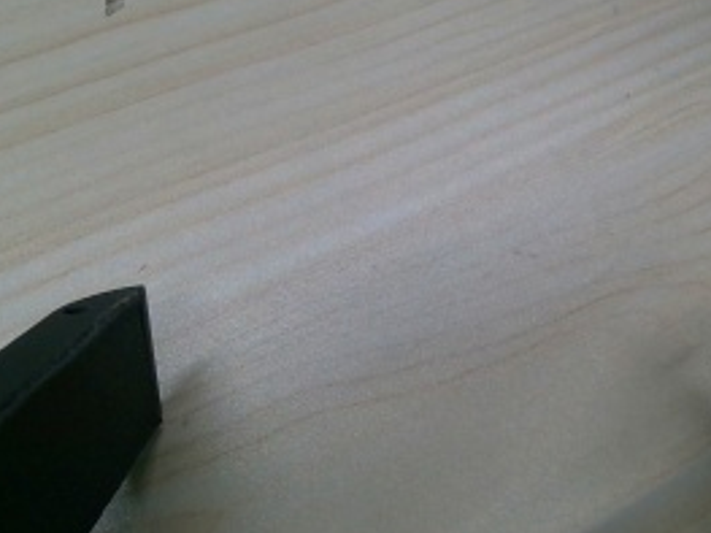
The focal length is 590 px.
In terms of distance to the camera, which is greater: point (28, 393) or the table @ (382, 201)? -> table @ (382, 201)
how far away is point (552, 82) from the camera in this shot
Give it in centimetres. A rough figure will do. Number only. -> 13
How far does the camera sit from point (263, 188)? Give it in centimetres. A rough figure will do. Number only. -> 12
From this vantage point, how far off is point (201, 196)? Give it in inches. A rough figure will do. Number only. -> 5
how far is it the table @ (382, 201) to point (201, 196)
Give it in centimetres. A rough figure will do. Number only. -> 4
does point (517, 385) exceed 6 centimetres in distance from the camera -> Yes
